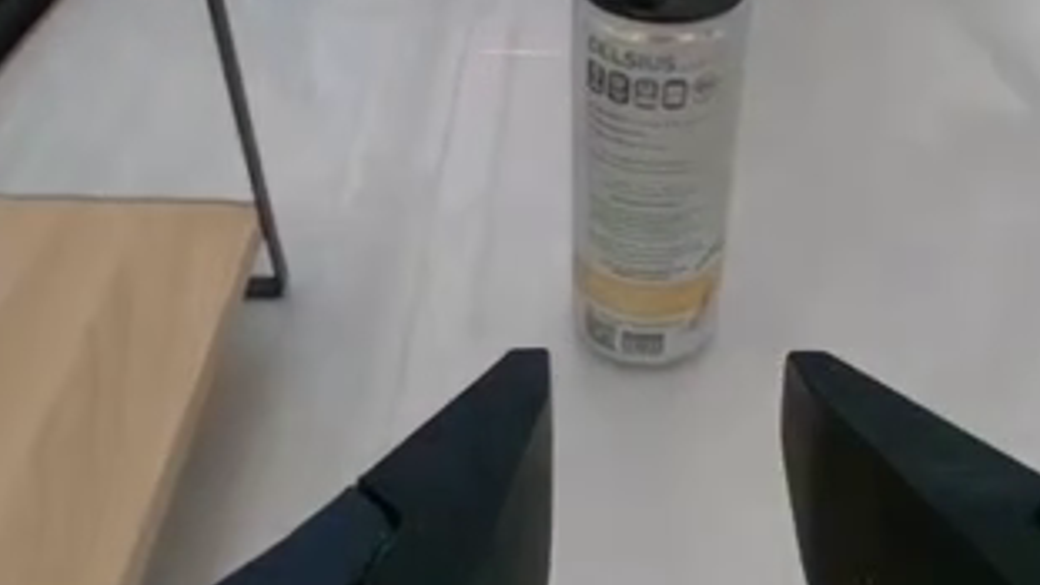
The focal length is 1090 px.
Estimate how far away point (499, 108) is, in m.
0.554
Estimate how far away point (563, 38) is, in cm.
60.5
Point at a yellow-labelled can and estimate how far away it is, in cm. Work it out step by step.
Position in the image: (657, 148)
Endpoints: (573, 145), (734, 151)
Size in the image = sqrt((734 - 573)^2 + (151 - 145)^2) = 161 px
Real size ≈ 5.3 cm
Depth = focal length * real size / size in the image = 1090 * 5.3 / 161 = 35.9 cm
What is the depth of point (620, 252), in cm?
38.1
